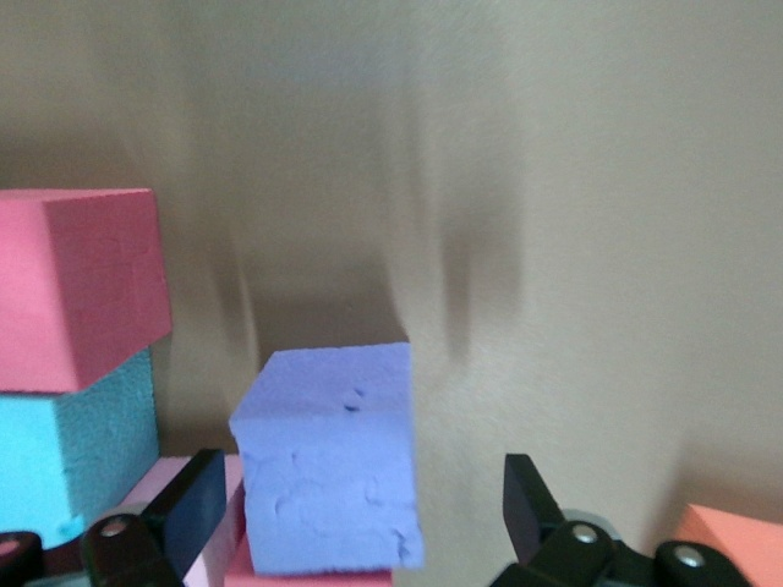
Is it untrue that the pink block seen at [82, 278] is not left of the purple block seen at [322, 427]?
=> yes
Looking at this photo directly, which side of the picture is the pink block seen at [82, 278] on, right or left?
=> left
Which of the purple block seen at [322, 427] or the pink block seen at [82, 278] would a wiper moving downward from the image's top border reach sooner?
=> the pink block
